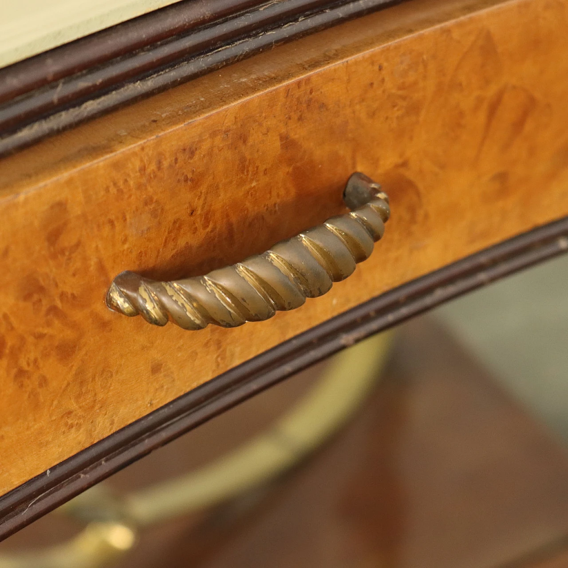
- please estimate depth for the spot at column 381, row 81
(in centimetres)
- Approx. 41.5 cm.
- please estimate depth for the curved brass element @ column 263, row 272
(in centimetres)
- Approx. 37.7 cm.
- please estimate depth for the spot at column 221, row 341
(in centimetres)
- Approx. 44.0 cm.
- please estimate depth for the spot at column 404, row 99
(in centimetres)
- Approx. 42.6 cm.
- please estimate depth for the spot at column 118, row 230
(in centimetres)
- Approx. 37.5 cm.
